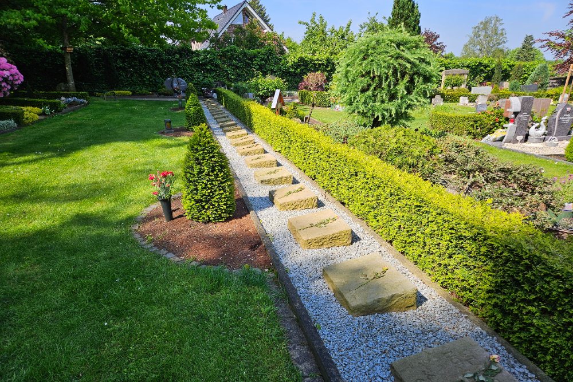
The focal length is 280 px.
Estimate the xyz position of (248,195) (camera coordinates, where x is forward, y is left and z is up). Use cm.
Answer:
(719, 96, -12)

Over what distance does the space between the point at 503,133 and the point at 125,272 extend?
51.6ft

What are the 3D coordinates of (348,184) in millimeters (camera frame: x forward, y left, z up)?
(6008, -1310, 134)

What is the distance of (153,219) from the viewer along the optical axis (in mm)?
6117

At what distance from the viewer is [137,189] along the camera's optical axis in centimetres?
762

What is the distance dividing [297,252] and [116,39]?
2900 cm

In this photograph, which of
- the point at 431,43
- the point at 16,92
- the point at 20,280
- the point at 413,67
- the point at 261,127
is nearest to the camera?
the point at 20,280

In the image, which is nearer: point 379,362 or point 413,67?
point 379,362

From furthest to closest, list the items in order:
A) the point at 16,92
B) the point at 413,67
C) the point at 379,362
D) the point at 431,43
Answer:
the point at 431,43
the point at 16,92
the point at 413,67
the point at 379,362

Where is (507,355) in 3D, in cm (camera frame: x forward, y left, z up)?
(299, -234, -174)

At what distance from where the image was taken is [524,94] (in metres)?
24.5

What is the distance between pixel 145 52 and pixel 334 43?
89.8ft

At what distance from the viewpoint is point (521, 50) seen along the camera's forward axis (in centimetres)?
7212

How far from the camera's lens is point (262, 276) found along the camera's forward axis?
13.9ft

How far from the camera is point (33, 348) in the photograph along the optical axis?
312 centimetres

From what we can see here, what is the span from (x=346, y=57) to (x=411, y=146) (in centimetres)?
422

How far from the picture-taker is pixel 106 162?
9664 millimetres

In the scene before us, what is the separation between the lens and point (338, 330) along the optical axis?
3.33 meters

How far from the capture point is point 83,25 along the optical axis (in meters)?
19.2

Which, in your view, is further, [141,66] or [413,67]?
[141,66]

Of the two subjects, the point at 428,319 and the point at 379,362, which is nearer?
the point at 379,362

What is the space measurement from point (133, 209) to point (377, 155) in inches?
250

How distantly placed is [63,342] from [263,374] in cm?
232
